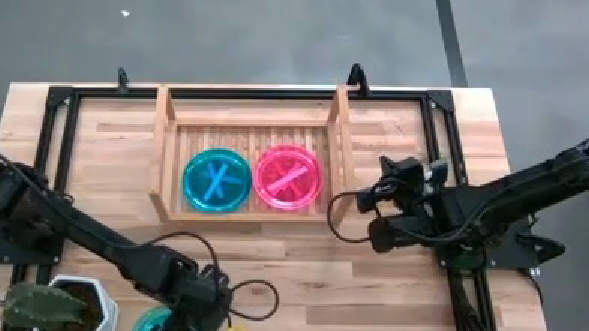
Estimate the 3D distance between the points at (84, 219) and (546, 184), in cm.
68.0
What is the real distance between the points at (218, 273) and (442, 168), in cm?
46.4
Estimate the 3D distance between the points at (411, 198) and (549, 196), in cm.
21.9
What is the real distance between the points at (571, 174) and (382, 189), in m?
0.298
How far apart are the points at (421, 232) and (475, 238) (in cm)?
17.4
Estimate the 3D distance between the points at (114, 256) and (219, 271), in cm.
25.8
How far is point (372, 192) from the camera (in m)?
0.886
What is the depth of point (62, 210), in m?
0.665
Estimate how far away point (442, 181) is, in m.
0.913
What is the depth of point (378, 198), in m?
0.903
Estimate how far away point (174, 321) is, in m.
0.873
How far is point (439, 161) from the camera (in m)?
0.893
